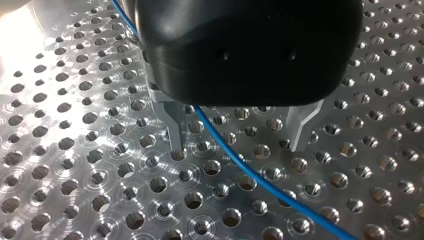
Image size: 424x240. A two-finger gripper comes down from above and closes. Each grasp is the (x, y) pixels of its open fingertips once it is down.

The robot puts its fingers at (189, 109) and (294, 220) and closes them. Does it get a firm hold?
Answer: Yes

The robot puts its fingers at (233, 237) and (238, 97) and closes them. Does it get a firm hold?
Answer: No

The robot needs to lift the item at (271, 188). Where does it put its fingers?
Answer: [[195, 104], [279, 217]]

